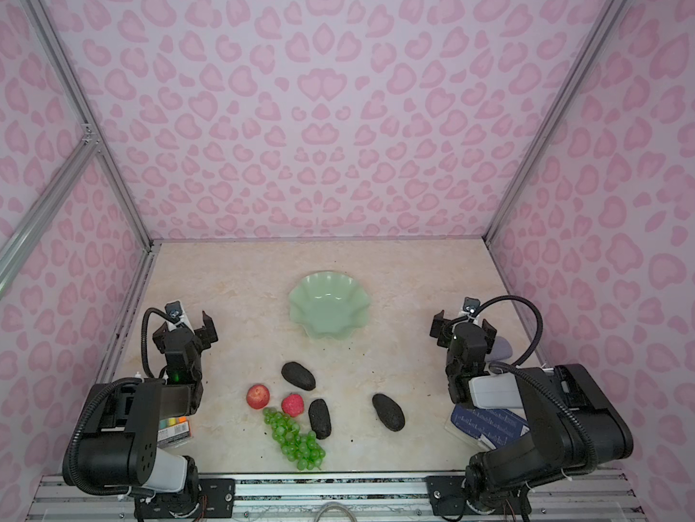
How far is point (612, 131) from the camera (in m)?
0.79
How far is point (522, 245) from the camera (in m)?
1.11
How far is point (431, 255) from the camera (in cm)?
120.0
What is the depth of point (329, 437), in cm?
81.4
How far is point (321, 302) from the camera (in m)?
1.06
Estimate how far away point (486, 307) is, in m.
0.77
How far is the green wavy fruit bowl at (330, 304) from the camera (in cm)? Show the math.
Edge pixels: (289, 304), (370, 304)
Real size: about 22.9 cm
Size in pixels = 370 - 289 = 81 px
Focal length: about 360 px
Distance = focal length * real size / size in pixels = 360 * 22.9 / 81 = 101.8 cm
